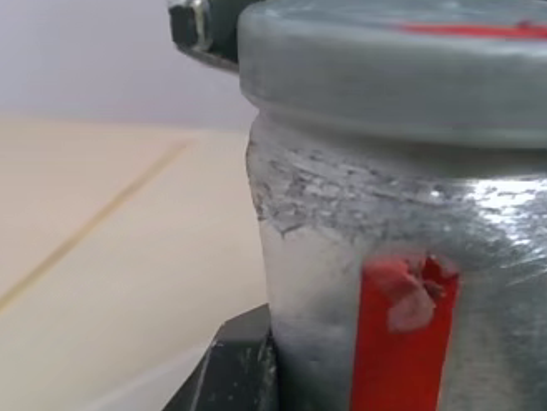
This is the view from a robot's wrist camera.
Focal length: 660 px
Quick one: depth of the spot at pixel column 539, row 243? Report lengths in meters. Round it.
Its depth is about 0.06 m.
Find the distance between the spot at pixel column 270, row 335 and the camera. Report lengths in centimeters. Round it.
That's 8 cm.
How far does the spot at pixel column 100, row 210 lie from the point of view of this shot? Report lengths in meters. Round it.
Maybe 0.53 m.
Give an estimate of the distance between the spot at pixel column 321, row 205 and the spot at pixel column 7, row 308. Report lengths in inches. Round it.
It comes to 15 in.
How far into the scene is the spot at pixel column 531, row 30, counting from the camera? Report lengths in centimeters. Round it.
6 cm from the camera.
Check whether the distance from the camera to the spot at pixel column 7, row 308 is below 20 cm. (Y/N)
N.
